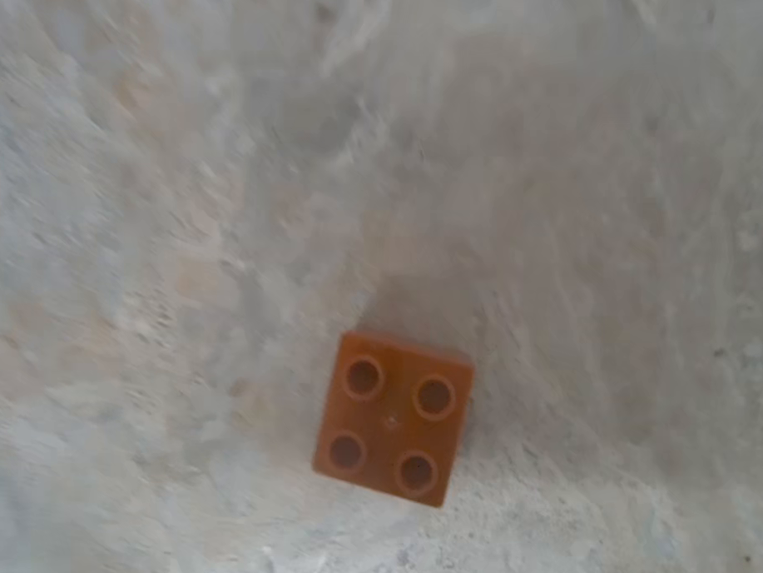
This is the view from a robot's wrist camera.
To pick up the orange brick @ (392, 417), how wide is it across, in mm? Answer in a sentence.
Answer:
Edge to edge, the orange brick @ (392, 417) spans 33mm.
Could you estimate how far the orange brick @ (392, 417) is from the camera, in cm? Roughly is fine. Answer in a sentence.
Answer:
From the viewpoint of this photo, the orange brick @ (392, 417) is 13cm away.
